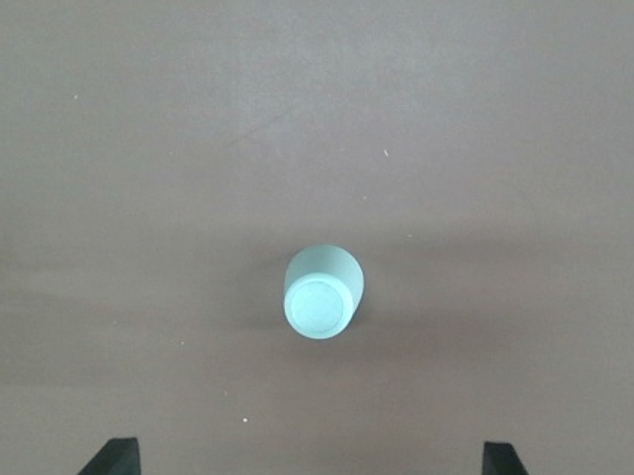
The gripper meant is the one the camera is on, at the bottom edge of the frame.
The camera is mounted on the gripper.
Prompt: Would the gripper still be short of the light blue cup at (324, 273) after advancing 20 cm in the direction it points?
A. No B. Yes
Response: B

